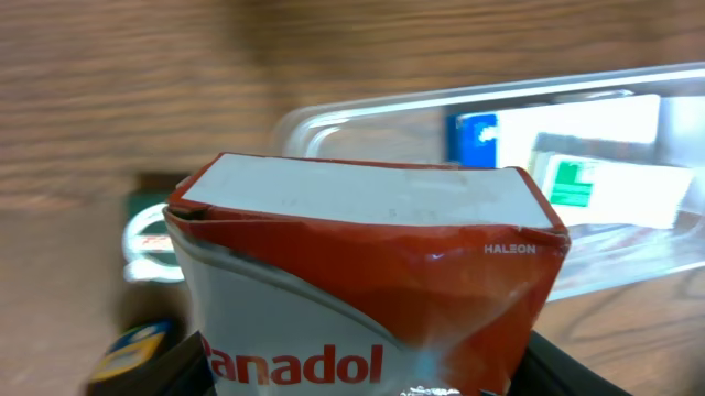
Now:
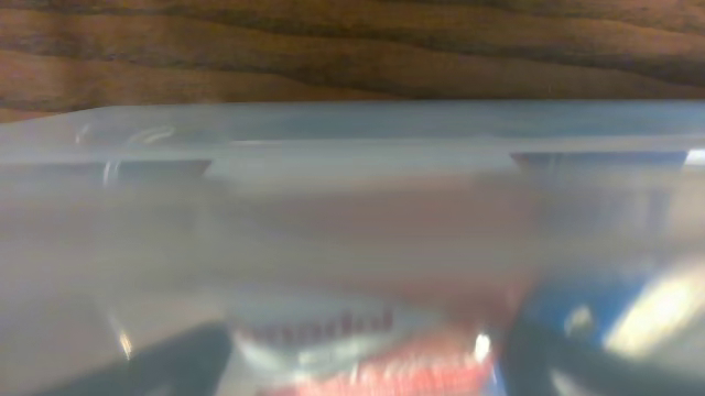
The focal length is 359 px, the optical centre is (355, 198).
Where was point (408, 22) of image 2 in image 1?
[410, 85]
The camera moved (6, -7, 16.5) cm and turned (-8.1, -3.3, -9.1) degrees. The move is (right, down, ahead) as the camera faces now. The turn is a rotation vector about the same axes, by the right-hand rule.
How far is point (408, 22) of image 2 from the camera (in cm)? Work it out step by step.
Same point in image 1: (410, 85)
Lens distortion: small
Corrected for the turn = (410, 85) rotated by (8.1, 3.3, 9.1) degrees = (458, 37)
Parallax in x = 458 - 408 = 50 px
Pixels from centre = 458 - 355 = 103 px
Depth = (focal length * move right - pixels from centre * move ahead) / parallax = (359 * 6 - 103 * 16.5) / 50 = (2154 - 1699.5) / 50 = 454.5 / 50 = 9.1 cm
